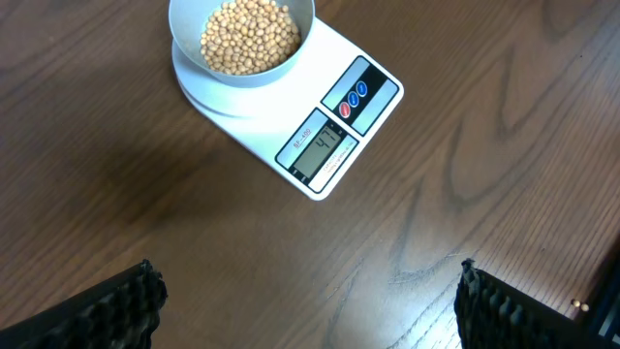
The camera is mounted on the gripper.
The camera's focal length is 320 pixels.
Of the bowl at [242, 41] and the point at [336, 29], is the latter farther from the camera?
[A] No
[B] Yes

B

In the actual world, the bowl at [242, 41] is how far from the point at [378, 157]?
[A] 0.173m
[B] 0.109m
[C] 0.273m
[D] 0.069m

A

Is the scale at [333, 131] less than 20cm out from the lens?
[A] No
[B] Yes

A

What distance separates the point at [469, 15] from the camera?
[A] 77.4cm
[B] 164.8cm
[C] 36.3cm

C

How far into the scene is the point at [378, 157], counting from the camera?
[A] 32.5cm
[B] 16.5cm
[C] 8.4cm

A

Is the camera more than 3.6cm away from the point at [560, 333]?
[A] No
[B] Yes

B

